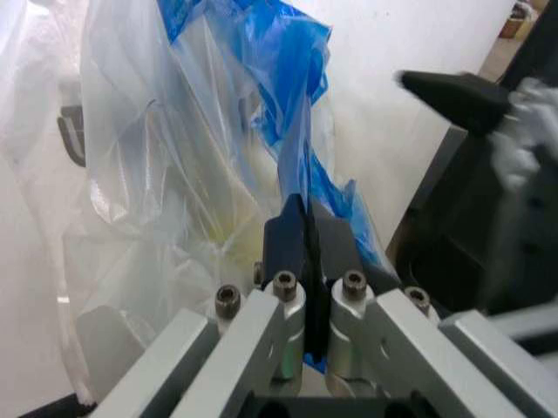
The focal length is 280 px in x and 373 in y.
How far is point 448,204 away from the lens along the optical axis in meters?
0.65

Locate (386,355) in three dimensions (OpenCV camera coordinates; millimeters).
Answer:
(28, 29, 75)

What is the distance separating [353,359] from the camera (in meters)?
0.09

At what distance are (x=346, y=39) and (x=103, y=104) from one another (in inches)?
10.03

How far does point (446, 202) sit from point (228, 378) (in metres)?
0.71

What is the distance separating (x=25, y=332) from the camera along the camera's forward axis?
275 millimetres

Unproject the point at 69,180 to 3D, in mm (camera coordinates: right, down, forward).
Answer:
(-160, -18, 214)

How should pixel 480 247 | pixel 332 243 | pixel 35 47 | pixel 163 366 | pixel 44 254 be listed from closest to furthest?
pixel 163 366, pixel 332 243, pixel 35 47, pixel 44 254, pixel 480 247

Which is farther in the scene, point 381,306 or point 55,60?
point 55,60

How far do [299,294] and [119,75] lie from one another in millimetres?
181

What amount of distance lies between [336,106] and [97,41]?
0.27 metres

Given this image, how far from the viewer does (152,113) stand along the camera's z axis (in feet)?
0.69

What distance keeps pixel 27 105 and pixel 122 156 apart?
6.2 centimetres

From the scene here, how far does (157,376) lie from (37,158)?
213 mm

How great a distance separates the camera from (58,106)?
19.4cm

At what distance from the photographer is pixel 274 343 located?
78 millimetres

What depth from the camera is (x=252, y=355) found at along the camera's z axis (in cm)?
6.6

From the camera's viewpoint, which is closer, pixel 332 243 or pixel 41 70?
pixel 332 243

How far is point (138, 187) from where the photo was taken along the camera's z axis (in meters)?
0.22

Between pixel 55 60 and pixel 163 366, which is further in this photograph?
pixel 55 60

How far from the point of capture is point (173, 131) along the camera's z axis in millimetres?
221

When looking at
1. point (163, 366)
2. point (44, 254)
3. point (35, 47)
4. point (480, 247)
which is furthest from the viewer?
point (480, 247)

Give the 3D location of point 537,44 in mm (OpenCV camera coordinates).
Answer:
(379, -184, 418)
